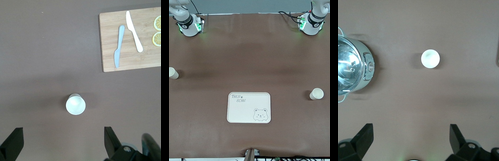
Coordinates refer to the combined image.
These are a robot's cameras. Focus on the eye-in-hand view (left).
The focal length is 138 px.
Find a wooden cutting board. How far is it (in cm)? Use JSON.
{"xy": [143, 53], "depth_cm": 57.9}
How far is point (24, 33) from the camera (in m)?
0.568
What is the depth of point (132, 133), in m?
0.650
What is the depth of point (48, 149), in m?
0.655
